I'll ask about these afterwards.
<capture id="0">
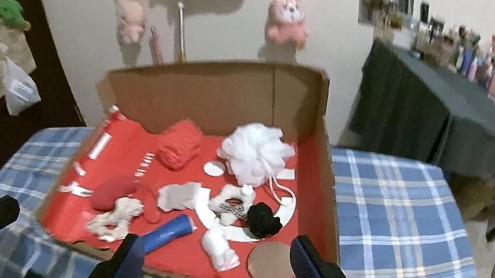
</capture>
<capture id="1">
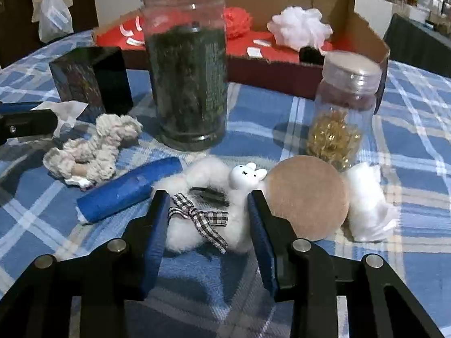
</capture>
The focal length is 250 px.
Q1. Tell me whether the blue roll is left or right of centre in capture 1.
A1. left

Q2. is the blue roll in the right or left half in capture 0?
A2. left

